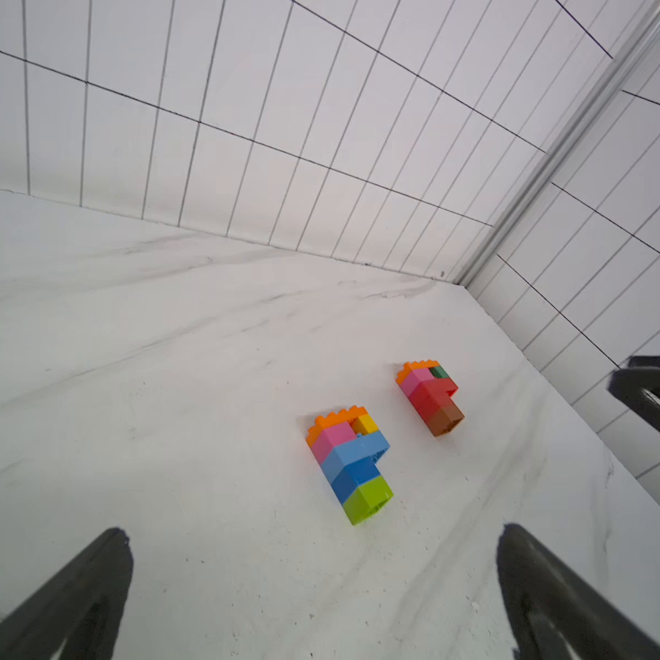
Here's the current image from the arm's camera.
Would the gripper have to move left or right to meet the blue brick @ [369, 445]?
right
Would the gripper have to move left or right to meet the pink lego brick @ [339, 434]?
right
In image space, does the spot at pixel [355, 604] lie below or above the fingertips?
below
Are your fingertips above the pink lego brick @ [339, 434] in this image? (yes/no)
no
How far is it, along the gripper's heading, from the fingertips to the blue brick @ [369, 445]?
about 20.5 cm
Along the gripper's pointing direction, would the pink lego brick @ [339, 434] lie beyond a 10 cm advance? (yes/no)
yes
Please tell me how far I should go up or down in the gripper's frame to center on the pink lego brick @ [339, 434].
down 14.9 cm
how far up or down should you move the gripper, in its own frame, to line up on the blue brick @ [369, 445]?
down 16.1 cm
